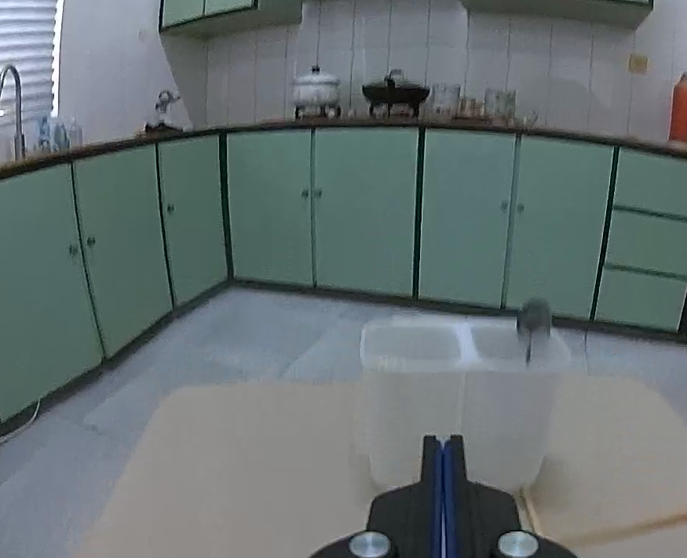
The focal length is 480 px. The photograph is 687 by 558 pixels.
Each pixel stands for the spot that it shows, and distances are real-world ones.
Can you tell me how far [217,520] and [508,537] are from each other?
33.1cm

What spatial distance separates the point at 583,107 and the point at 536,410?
7.025ft

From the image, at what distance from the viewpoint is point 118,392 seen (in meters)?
1.489

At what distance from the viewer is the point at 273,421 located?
46.7cm

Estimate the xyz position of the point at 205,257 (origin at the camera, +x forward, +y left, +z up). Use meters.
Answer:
(2.196, 0.648, 0.108)

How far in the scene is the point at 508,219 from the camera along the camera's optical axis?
177.8 cm

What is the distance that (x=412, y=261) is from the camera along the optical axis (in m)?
2.001

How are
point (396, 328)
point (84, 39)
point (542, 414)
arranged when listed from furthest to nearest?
1. point (84, 39)
2. point (396, 328)
3. point (542, 414)

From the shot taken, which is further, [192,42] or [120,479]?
[192,42]

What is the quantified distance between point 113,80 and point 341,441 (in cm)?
234.1

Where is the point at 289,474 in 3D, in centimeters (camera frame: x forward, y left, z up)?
(39.1, 5.1, -16.5)

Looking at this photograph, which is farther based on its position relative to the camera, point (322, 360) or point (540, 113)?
point (540, 113)

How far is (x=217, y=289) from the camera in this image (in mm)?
2376

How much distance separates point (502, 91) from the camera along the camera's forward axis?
5.679 ft

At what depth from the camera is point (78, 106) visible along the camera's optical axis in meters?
1.928

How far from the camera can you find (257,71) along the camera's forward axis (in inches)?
102.84

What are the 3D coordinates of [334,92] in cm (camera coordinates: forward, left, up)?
(218.7, 7.4, 88.8)

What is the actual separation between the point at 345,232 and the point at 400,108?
2.073ft

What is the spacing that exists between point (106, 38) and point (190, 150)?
2.731ft

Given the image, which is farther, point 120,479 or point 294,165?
point 294,165

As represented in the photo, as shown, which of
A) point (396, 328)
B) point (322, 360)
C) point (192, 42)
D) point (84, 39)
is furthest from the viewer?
point (192, 42)

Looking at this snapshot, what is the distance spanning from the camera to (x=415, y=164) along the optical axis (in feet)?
6.119

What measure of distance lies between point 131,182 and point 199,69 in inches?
52.78
